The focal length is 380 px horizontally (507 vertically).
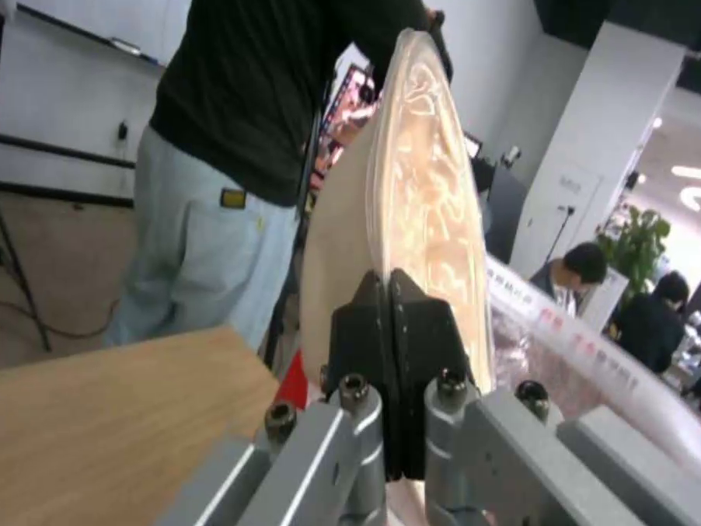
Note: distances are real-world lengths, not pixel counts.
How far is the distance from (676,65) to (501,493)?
18.600ft

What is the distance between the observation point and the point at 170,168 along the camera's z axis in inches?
27.42

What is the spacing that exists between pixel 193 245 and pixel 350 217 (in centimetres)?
63.6

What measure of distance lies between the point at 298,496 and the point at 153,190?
760 millimetres

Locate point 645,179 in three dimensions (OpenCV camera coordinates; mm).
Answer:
(3687, -788, 4688)

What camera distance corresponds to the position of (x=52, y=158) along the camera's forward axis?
208.3 centimetres

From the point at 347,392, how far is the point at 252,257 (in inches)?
28.45

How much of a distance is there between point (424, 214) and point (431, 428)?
0.129 m

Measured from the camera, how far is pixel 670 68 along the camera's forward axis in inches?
164.73

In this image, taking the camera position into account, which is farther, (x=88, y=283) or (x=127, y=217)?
(x=127, y=217)

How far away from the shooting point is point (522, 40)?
476.3 cm

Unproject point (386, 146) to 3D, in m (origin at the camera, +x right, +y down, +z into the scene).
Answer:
(0.015, -0.036, 0.156)

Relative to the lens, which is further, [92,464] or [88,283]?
[88,283]

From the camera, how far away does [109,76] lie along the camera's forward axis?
2.126 m

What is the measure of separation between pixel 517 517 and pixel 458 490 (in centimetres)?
2.1

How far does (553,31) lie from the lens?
4.907 meters

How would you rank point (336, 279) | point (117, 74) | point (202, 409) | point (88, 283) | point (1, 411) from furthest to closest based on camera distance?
point (117, 74) > point (88, 283) > point (202, 409) > point (1, 411) > point (336, 279)

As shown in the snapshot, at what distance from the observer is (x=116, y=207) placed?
8.087 ft

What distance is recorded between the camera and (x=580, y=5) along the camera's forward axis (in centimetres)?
460.8

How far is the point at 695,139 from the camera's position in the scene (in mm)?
4406

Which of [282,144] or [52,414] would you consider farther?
[282,144]

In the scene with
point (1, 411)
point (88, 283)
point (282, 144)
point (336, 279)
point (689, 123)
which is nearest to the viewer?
point (336, 279)

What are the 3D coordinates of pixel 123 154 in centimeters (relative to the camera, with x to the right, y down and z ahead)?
(-140.4, -50.4, 233.9)
